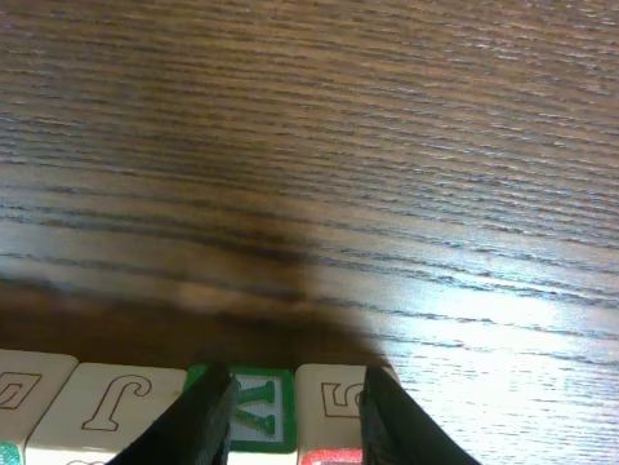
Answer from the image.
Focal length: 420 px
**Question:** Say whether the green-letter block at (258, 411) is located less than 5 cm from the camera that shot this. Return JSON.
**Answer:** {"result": false}

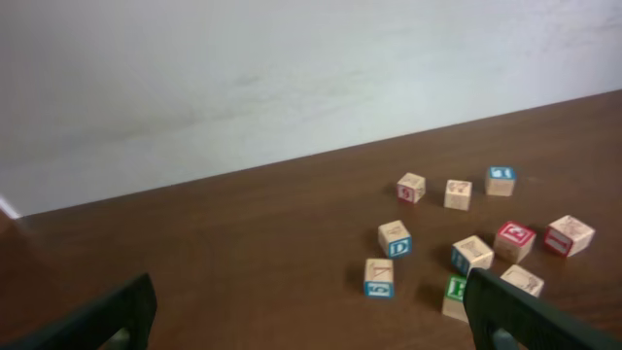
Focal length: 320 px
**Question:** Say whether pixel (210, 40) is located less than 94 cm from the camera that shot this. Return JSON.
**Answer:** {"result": true}

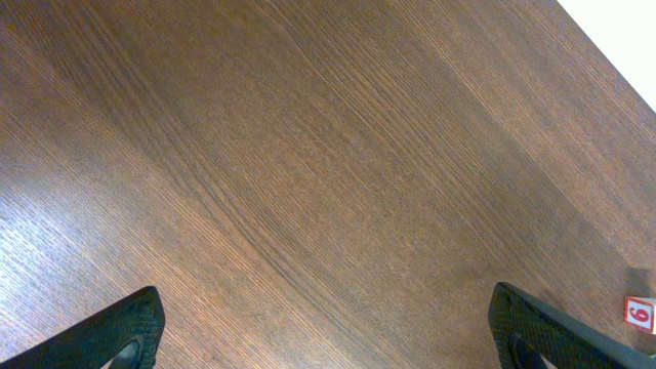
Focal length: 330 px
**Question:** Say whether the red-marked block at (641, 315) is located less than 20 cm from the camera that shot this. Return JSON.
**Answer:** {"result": false}

